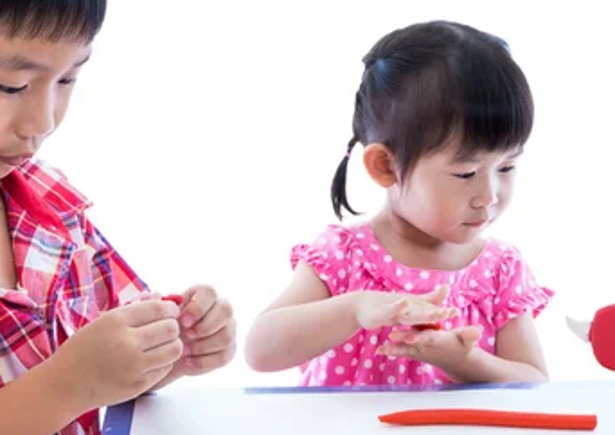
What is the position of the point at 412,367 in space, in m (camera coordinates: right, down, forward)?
(0.11, 0.15, 1.17)

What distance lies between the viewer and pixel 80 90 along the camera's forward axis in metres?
1.87

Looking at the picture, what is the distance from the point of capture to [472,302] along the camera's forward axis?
1178 mm

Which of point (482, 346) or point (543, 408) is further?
point (482, 346)

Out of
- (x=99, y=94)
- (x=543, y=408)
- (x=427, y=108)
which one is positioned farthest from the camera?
(x=99, y=94)

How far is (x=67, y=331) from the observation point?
3.01 ft

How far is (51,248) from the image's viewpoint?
3.07 ft

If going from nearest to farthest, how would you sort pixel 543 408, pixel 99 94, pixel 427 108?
pixel 543 408 → pixel 427 108 → pixel 99 94

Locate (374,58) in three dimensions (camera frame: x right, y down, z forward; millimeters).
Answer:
(69, -162, 1178)

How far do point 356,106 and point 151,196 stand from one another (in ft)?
2.57

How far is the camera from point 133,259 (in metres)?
1.90

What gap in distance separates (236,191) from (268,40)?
10.2 inches

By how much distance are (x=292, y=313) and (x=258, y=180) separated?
87cm

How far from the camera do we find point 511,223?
200cm

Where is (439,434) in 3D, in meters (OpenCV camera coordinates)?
(0.10, 0.16, 0.88)

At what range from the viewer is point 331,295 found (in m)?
1.19

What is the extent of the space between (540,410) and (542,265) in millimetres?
1076

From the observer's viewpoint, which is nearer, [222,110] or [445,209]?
[445,209]

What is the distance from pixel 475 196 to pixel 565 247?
938 millimetres

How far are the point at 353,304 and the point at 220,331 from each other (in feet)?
0.49

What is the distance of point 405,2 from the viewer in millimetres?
1859

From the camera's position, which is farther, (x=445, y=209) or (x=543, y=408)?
(x=445, y=209)

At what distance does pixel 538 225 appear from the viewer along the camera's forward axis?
1.99m
